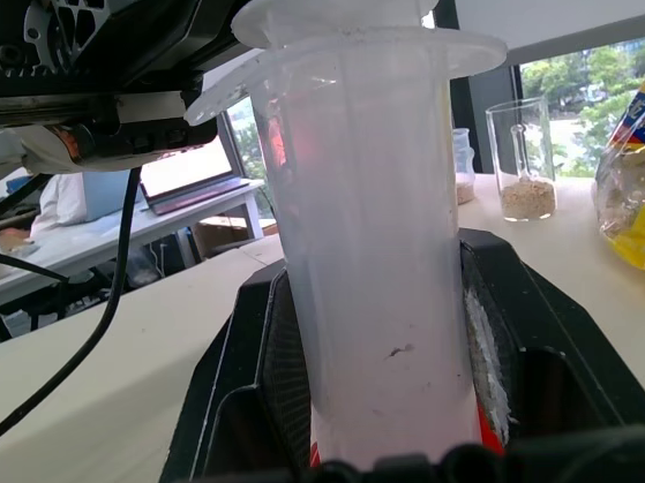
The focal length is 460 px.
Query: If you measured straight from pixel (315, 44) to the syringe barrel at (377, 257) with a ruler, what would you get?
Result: 3.4 centimeters.
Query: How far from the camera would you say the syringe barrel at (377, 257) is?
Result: 7.4 centimeters.
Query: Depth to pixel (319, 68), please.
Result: 6.9 centimeters.
